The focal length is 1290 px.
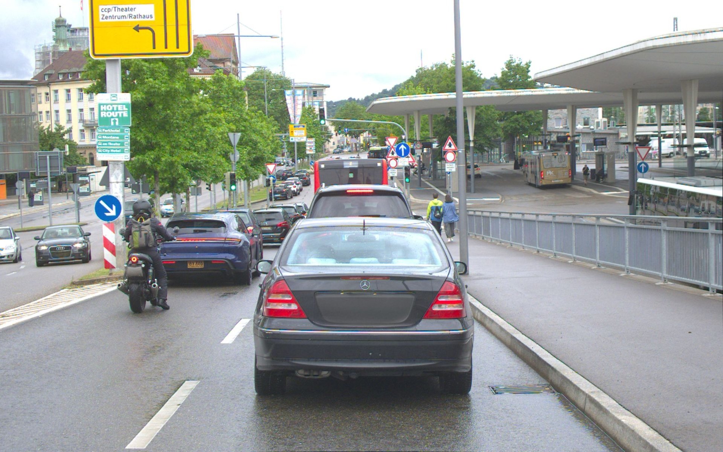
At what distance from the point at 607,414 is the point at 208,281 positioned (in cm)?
1549

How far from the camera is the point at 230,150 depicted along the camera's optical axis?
186ft

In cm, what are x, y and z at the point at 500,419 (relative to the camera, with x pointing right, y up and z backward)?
(101, -140, -919)

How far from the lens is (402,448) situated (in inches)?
324

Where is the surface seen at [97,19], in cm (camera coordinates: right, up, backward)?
(-579, 444, -2856)

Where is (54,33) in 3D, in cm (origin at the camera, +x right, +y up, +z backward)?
(-685, 418, -2896)

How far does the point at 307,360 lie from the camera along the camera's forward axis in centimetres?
913

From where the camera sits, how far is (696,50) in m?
40.6

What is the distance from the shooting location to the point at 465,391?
9.95 m

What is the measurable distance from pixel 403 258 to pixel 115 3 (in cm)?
2076

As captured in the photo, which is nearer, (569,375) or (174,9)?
(569,375)

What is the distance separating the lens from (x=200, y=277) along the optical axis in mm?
23746

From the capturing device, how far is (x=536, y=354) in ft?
40.0

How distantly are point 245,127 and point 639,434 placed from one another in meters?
50.4

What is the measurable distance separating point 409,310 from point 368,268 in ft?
3.13

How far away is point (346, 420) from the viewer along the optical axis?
921 cm

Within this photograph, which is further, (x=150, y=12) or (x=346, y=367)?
(x=150, y=12)

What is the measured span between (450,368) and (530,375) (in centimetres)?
239

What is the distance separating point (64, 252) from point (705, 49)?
77.1ft

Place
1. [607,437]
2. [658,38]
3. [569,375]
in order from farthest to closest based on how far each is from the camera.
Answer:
1. [658,38]
2. [569,375]
3. [607,437]

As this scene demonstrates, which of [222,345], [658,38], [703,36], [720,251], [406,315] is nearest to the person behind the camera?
[406,315]

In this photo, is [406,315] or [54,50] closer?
[406,315]

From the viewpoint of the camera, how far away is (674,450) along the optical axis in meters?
7.15
